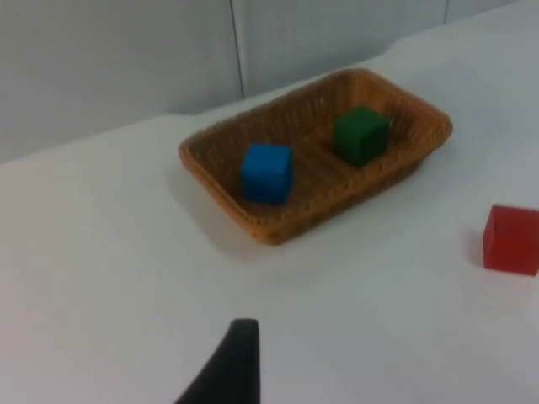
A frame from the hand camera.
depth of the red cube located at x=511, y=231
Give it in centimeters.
50.5 centimeters
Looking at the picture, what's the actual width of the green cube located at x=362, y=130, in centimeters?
6.7 centimeters
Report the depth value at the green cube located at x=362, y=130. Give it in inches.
24.3 inches
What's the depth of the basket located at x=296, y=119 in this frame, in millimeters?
691 millimeters
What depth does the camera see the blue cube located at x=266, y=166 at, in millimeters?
580 millimeters
